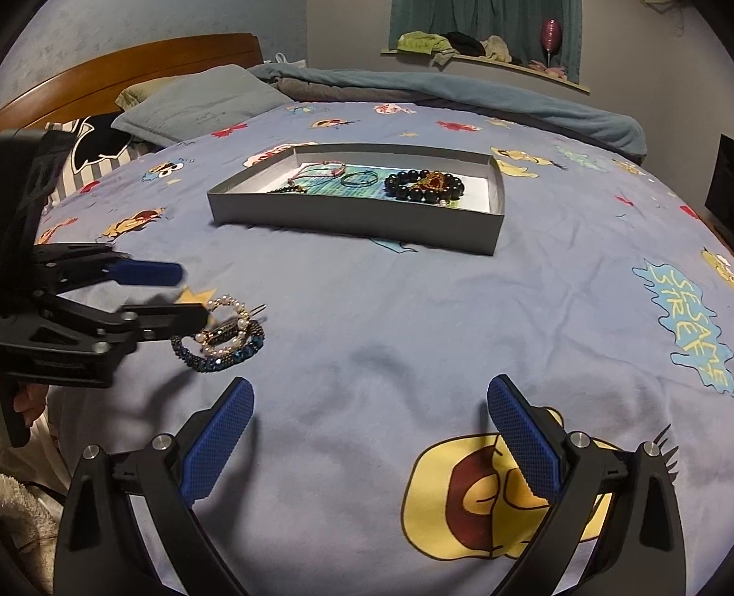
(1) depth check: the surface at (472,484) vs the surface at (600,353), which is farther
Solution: the surface at (600,353)
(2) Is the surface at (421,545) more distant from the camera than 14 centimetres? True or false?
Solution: false
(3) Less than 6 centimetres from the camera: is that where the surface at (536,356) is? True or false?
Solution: false
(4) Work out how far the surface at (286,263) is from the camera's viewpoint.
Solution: 21.4 centimetres
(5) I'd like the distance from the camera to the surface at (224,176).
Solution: 40.2 centimetres
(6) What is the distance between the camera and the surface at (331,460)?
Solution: 10.9 centimetres
